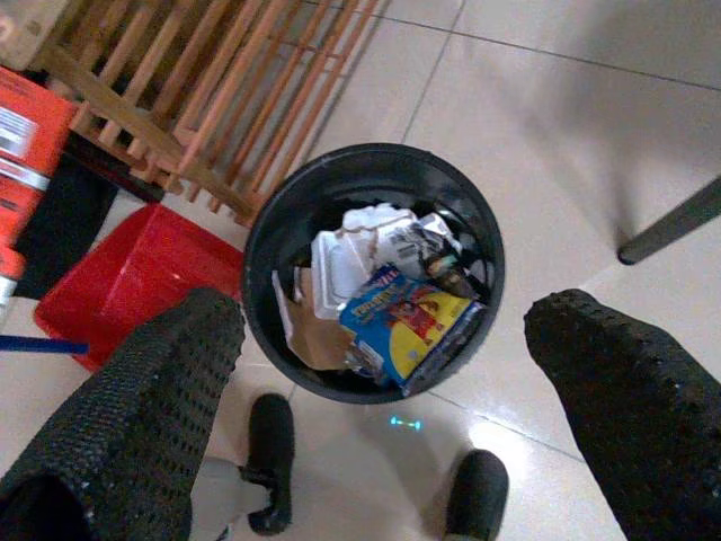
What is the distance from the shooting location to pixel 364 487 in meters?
0.641

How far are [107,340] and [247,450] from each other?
28.7cm

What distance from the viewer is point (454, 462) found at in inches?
24.55

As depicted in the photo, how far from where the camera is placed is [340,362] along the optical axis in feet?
1.611

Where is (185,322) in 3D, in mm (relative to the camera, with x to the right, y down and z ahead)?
(-30, 10, 79)

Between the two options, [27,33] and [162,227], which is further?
[162,227]

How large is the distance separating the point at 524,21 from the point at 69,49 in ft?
2.145

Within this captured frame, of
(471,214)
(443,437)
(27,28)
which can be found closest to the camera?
(27,28)

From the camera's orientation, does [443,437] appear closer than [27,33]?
No

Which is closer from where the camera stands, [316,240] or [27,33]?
[27,33]

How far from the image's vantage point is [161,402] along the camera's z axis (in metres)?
0.068

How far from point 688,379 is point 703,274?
2.211 feet

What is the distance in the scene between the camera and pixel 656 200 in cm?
63.1

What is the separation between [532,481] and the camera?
0.594m

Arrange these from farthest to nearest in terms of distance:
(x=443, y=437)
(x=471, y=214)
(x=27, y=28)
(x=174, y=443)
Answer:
(x=443, y=437) > (x=471, y=214) > (x=27, y=28) > (x=174, y=443)

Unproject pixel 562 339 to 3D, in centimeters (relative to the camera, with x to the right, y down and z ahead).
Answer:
(4.2, 1.5, 9.2)

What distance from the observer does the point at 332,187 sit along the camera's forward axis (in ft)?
1.807

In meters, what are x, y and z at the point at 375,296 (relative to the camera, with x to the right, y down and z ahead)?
(0.019, 0.034, 0.508)

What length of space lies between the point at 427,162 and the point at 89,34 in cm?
37.7

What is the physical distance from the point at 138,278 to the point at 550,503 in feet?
2.390

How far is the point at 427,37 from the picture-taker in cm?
76.8

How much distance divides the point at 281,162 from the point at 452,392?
46.3 centimetres

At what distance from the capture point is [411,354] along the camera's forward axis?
436mm
